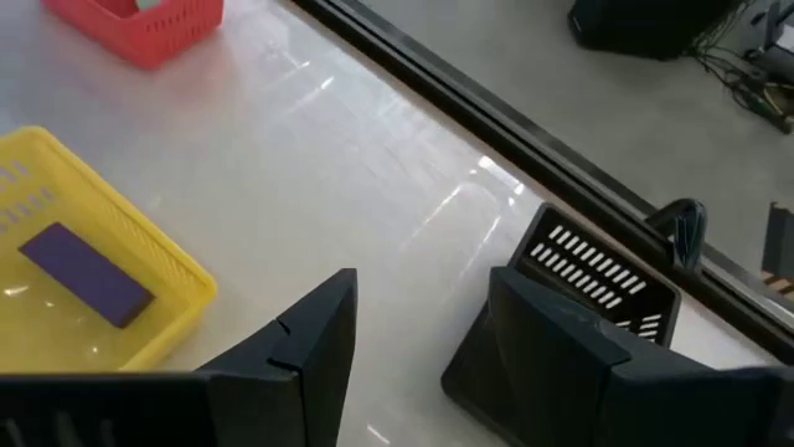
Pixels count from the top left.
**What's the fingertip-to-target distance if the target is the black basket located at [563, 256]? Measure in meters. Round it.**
0.23 meters.

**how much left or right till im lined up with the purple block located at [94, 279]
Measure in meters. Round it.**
Left 0.19 meters.

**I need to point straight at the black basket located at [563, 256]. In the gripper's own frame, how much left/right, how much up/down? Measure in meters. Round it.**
Right 0.12 meters; down 0.08 meters.

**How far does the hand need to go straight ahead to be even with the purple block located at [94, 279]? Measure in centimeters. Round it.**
11 centimeters.

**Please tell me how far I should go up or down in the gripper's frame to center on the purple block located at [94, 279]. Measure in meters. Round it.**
Down 0.06 meters.

